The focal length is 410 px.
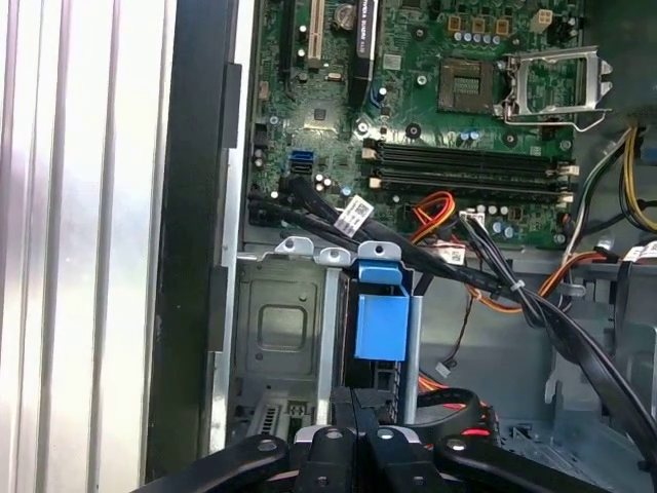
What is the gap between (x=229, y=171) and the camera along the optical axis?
15.2 cm

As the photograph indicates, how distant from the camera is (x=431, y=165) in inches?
11.81

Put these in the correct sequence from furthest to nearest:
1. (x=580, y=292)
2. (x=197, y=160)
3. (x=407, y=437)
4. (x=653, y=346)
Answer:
(x=580, y=292) → (x=653, y=346) → (x=197, y=160) → (x=407, y=437)

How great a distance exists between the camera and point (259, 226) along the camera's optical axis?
0.303 metres

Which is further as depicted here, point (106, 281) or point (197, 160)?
point (106, 281)

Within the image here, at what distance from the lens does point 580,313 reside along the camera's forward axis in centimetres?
27.4

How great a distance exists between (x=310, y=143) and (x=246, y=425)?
211mm

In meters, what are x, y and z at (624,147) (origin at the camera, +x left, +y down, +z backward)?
(-0.219, -0.076, -0.295)

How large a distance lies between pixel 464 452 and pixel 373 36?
0.220 metres

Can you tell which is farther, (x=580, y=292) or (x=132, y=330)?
(x=132, y=330)

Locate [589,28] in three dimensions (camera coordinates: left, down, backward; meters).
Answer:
(-0.204, -0.173, -0.312)

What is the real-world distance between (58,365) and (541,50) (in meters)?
0.446

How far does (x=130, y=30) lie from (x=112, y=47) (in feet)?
0.065

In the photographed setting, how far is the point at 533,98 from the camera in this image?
30.9cm

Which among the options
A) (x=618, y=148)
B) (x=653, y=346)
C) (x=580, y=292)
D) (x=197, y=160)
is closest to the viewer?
(x=197, y=160)

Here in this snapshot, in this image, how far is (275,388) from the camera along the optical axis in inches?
12.40

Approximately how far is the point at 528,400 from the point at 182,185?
1.033 ft

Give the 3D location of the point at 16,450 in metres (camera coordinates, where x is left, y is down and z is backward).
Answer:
(0.240, 0.155, -0.313)

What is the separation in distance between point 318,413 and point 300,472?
75 mm

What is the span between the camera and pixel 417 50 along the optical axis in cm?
30.6

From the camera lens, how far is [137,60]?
0.317 meters

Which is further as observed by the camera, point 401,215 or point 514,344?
point 514,344

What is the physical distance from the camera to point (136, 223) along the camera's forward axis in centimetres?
31.7
